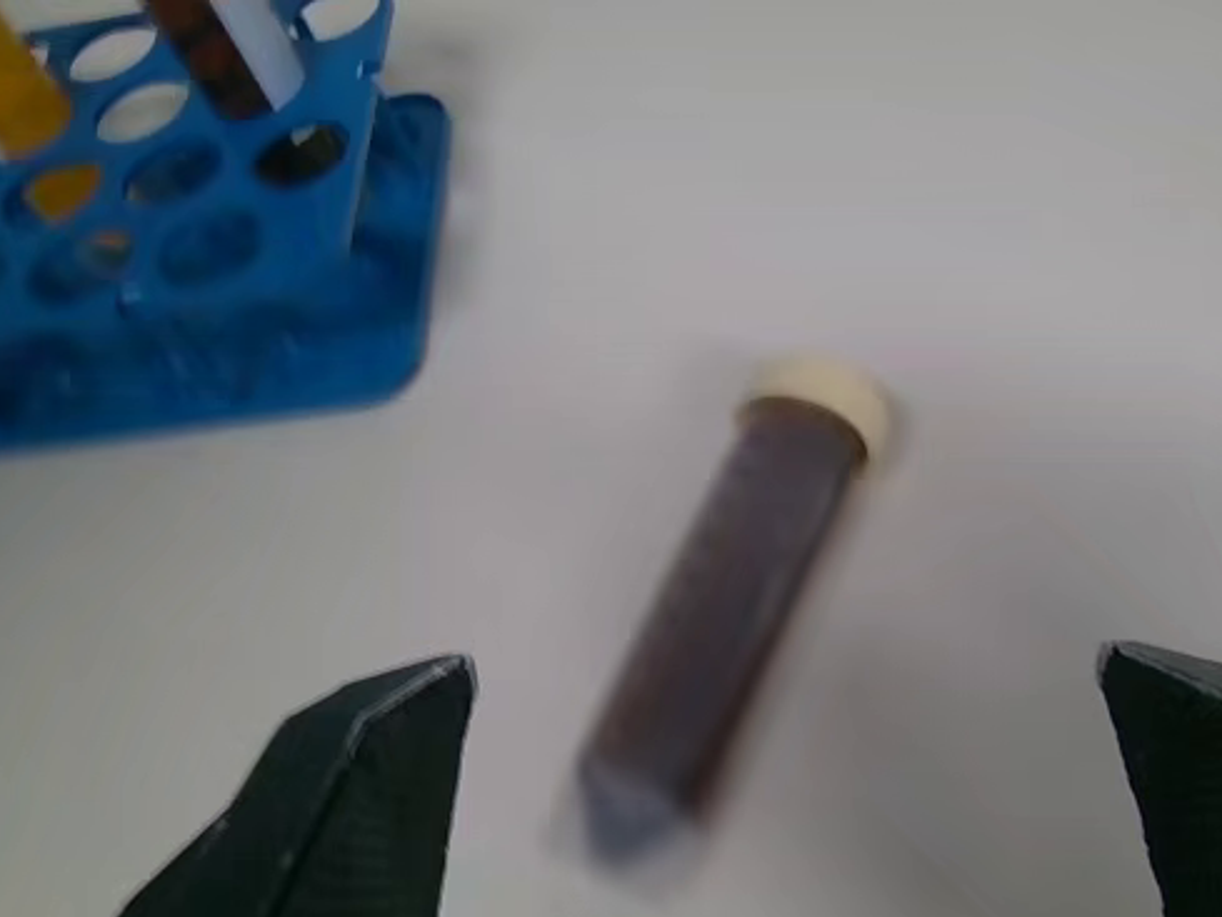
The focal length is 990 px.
### Let me know whether the brown tube @ x=725, y=600 exceeds 0.5 inches in width. Yes or no?
Yes.

### Give the depth of the brown tube @ x=725, y=600 relative to the camera. Measure in inches.
7.7

### Need to know how long the brown tube @ x=725, y=600 is before moving on. Measure in inches.
4.7

